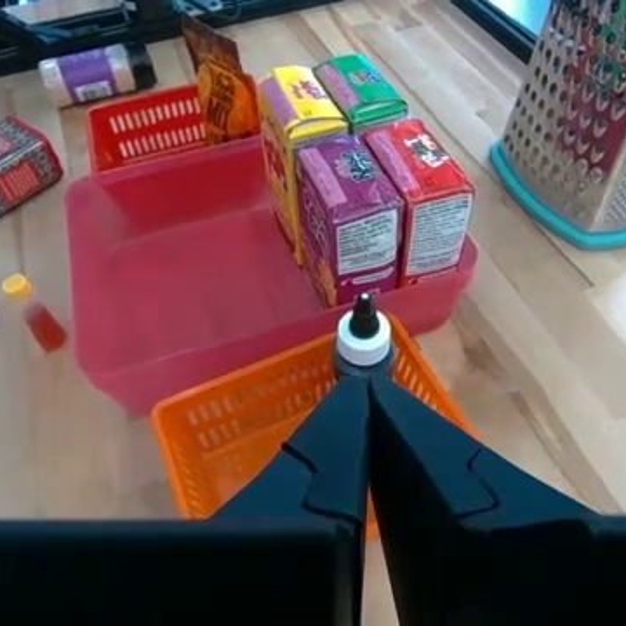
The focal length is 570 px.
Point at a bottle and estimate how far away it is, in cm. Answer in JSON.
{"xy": [49, 331], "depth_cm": 40.1}
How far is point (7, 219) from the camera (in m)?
0.500
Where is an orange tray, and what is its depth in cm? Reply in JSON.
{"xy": [226, 423], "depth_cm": 34.4}
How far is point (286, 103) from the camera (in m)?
0.362
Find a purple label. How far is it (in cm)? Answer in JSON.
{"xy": [84, 68], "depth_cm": 57.9}
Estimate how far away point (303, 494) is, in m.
0.063
